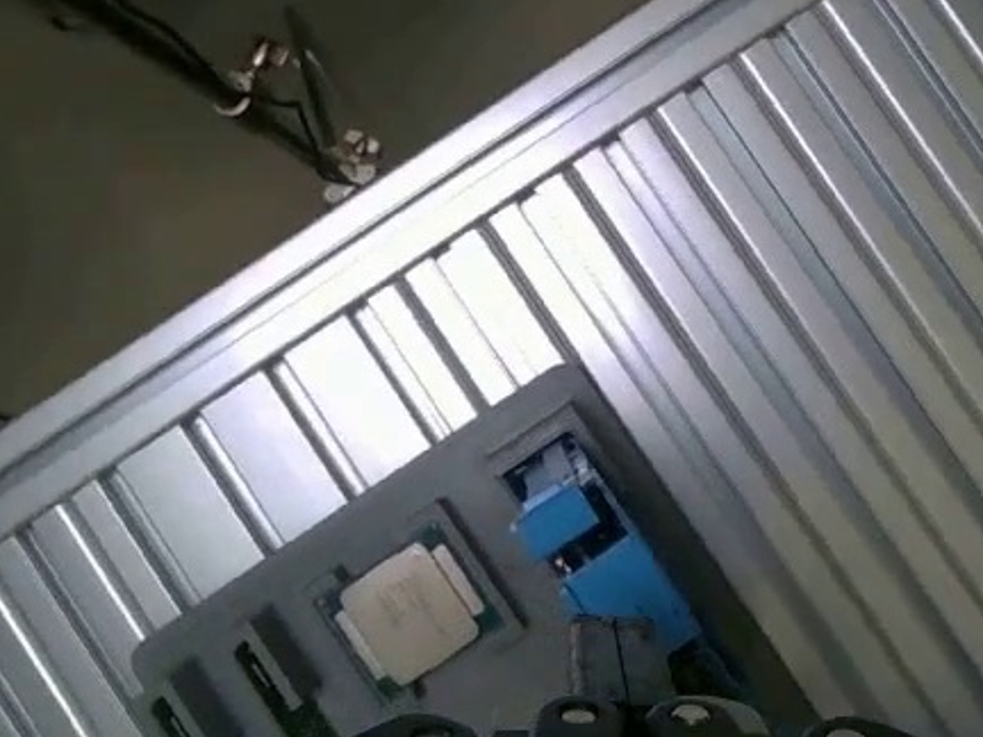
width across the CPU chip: 0.048 m
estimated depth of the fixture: 0.331 m
